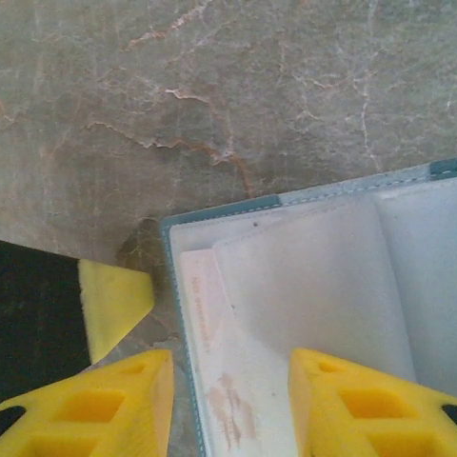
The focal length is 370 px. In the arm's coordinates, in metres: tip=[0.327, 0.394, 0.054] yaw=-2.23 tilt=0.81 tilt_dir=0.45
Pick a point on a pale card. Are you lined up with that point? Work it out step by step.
Pale card: pixel (207, 333)
Spot straight below the gripper: (291, 333)
Error right in the picture ≈ -0.035 m
Error up in the picture ≈ -0.010 m
Picture right, in the arm's axes = (cos(yaw), sin(yaw)) = (cos(-2.23), sin(-2.23)) = (-0.612, -0.790)
Picture up, in the arm's axes = (-sin(yaw), cos(yaw)) = (0.790, -0.612)
Move = error right · picture right + error up · picture up = -0.035 · (-0.612, -0.790) + (-0.010) · (0.790, -0.612) = (0.014, 0.034) m
New position = tip + move = (0.327, 0.394) + (0.014, 0.034) = (0.341, 0.428) m
Distance to move = √(0.014² + 0.034²) = 0.037 m
Lined up (within 0.02 m)? 0.037 ≥ 0.02, so no
